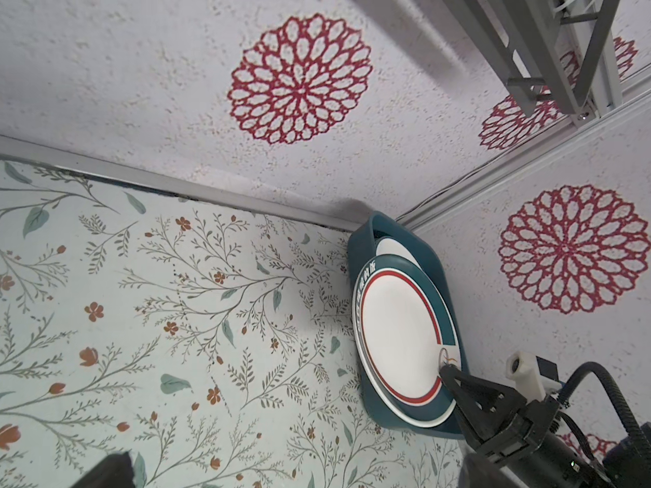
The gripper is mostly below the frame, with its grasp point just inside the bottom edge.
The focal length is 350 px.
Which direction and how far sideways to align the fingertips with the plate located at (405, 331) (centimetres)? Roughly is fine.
I'd say 14 cm to the right.
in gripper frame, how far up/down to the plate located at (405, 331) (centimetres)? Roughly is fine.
Move the gripper 16 cm down.
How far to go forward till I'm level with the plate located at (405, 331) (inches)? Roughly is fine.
Roughly 11 in ahead of the tips.
